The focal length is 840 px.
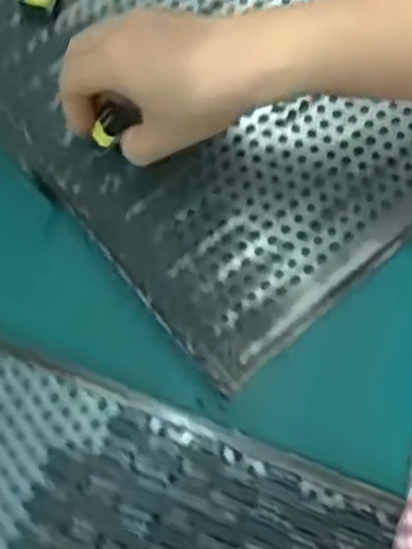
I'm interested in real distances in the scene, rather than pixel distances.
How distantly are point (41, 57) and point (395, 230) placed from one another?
24.0cm

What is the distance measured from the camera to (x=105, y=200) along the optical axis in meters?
0.488

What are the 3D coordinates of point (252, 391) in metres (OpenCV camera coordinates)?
(0.026, 0.063, 0.465)

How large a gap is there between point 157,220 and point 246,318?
0.077 meters

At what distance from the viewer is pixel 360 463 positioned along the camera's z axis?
450 mm

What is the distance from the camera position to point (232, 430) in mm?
459

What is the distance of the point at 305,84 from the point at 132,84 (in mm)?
83

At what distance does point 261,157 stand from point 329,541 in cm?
21.2

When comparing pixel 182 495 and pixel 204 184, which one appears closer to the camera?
pixel 182 495

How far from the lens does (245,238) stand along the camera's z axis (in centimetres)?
48.2

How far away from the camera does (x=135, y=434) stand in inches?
17.70

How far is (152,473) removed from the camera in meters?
0.445

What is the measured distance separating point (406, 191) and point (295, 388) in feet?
0.427

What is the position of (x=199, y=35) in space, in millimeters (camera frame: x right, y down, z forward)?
(-3, -113, 386)

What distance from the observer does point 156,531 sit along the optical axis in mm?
439

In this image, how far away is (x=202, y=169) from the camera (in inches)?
19.32

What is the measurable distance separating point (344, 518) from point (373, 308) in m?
0.111

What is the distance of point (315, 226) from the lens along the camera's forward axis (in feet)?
1.580

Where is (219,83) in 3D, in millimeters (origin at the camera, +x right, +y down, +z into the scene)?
(6, -90, 388)
